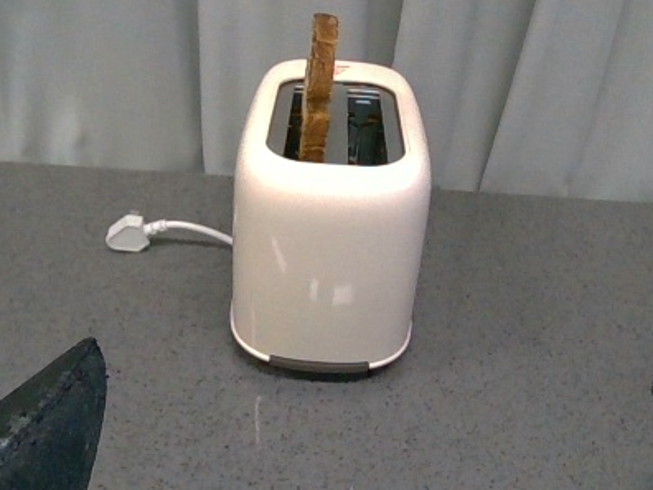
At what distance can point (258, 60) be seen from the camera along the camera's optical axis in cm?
65.8

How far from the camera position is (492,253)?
0.633 metres

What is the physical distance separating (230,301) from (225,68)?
0.836 ft

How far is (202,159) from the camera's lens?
729mm

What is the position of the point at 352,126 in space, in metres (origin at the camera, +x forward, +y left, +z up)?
(0.530, -0.020, 0.095)

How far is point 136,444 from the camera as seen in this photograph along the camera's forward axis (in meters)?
0.419

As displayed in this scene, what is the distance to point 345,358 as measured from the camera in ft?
1.512

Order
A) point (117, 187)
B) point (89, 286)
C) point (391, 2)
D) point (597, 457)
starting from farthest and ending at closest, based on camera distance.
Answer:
point (117, 187) > point (391, 2) > point (89, 286) > point (597, 457)

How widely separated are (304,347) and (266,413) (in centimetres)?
5.2

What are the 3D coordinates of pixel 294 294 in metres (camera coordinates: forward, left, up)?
(0.432, 0.021, -0.032)

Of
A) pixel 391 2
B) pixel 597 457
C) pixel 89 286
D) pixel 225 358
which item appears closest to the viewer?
pixel 597 457

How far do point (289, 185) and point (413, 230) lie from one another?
0.278 ft

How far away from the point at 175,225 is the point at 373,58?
0.859ft

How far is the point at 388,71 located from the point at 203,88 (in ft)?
0.731

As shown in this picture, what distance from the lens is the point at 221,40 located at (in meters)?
0.647

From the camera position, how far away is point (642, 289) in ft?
1.970

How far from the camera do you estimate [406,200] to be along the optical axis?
15.91 inches

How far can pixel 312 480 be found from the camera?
0.407 meters

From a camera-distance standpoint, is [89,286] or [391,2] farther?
[391,2]

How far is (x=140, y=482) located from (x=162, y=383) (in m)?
0.081

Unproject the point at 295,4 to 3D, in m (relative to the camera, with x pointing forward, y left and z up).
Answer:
(0.620, 0.029, 0.228)

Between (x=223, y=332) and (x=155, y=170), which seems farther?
(x=155, y=170)

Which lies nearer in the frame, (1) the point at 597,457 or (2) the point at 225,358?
(1) the point at 597,457
